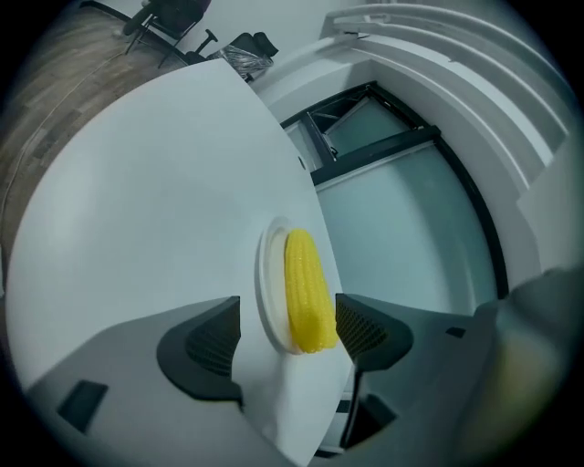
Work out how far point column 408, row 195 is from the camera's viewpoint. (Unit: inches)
27.6
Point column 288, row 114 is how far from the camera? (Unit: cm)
124.1
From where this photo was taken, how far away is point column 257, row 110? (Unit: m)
0.327
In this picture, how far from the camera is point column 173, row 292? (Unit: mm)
80
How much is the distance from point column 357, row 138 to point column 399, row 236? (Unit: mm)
1011
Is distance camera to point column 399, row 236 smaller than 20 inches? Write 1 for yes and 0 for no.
0
